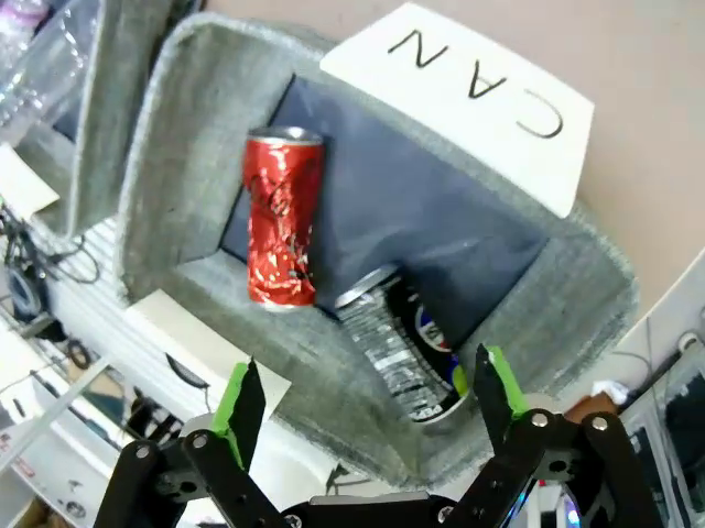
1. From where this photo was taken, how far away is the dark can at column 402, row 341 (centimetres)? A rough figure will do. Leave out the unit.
28
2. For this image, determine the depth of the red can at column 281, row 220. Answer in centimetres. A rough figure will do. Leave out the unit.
25
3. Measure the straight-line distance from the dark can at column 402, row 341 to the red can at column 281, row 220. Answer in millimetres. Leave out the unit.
118
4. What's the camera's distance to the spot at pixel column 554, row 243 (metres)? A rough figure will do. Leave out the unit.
0.25
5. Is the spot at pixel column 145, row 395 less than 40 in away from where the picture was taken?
yes
